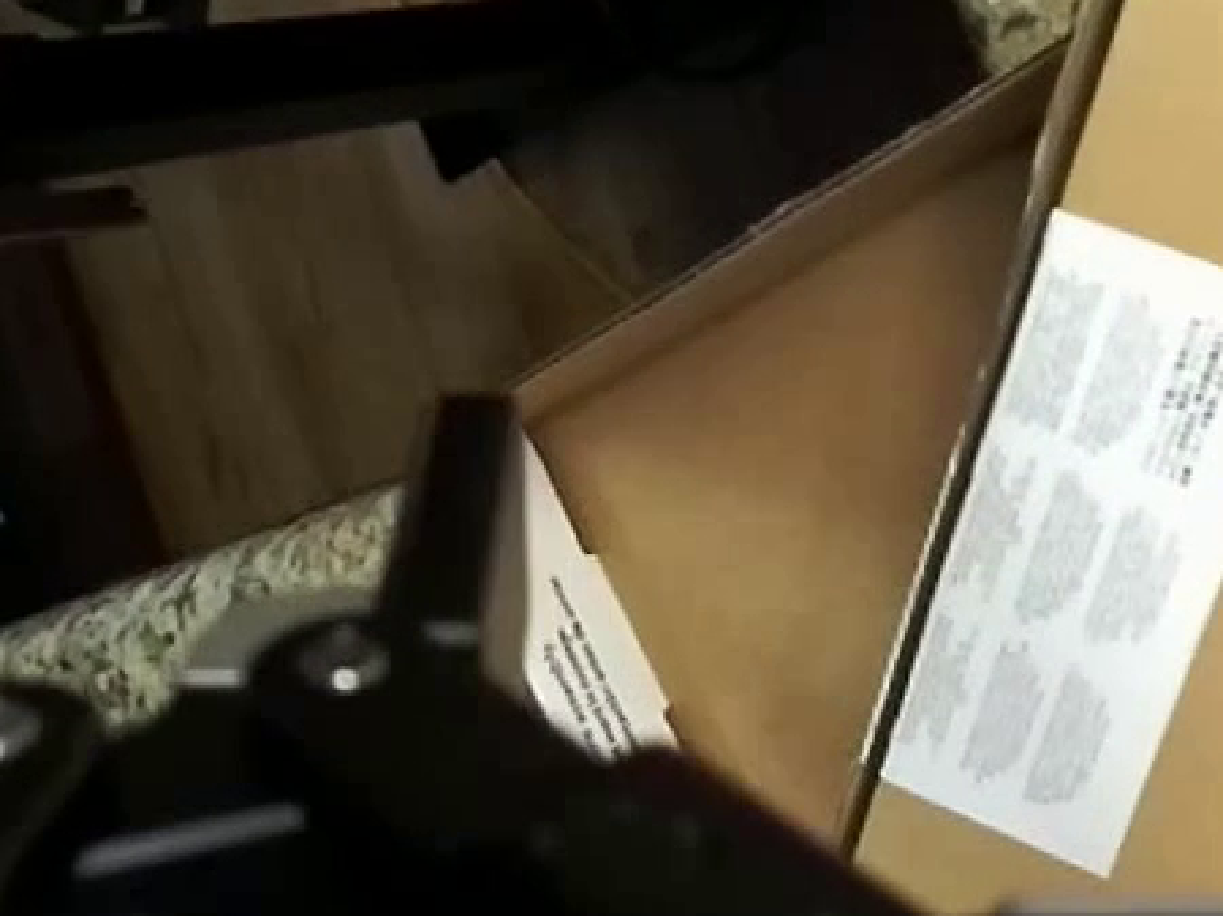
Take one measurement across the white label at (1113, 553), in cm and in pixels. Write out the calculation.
Actual size ~ 5.0 cm
Edge pixels: (964, 500), (1218, 590)
Size in pixels = sqrt((1218 - 964)**2 + (590 - 500)**2) = 269 px
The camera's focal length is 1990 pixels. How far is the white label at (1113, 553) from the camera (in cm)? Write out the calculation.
Depth = focal length * actual size / size in pixels = 1990 * 5.0 / 269 = 37.0 cm
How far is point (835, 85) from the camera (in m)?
1.44
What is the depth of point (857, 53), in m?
1.42
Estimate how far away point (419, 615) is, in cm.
12.4
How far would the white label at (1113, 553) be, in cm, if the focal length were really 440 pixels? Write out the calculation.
Depth = focal length * actual size / size in pixels = 440 * 5.0 / 269 = 8.2 cm
